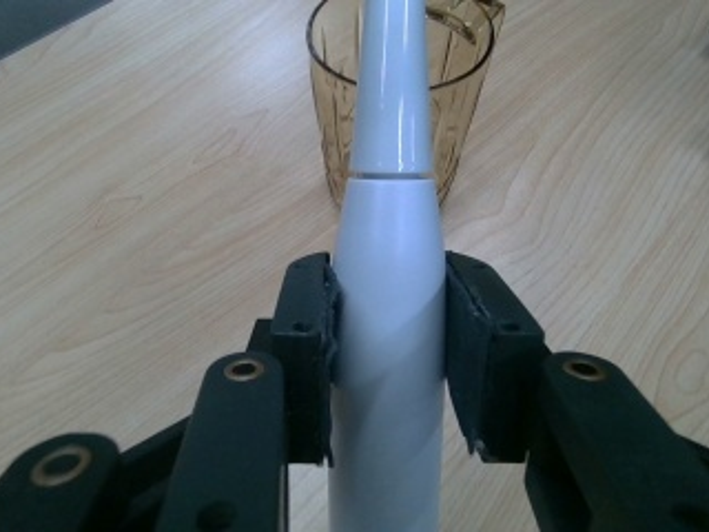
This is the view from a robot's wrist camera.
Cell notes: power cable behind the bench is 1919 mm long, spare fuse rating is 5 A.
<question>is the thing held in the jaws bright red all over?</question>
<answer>No, it's white.</answer>
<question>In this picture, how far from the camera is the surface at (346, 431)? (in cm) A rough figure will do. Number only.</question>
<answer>10</answer>
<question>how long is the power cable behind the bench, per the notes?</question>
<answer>1919 mm</answer>
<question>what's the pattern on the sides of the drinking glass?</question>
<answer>It has vertical ribs or facets running down its sides.</answer>
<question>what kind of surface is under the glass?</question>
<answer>It's on a light, wood-grain surface.</answer>
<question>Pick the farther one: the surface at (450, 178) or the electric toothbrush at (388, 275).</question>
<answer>surface at (450, 178)</answer>
